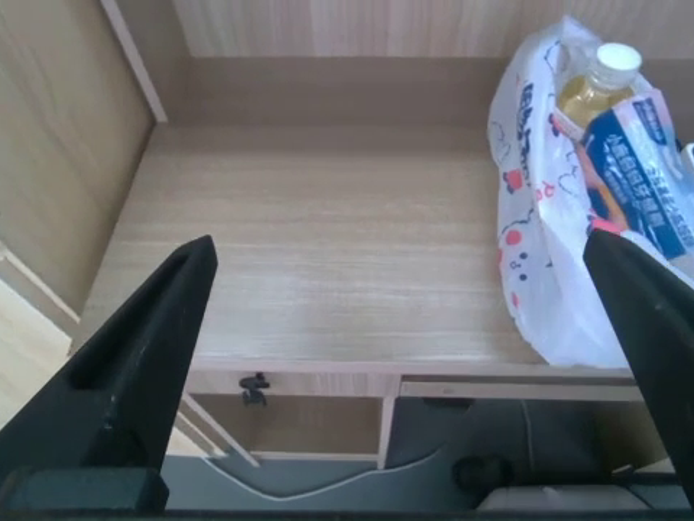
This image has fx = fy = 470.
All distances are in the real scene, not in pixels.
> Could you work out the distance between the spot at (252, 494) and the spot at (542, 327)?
75.9 centimeters
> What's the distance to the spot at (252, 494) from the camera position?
90.6 centimeters
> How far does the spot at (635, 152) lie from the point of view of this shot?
33.7 centimeters
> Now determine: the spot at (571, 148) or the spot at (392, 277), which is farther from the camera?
The spot at (392, 277)
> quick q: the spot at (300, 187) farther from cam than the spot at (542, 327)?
Yes
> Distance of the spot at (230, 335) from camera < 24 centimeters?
No
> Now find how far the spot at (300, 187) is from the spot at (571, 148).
25.4 centimeters
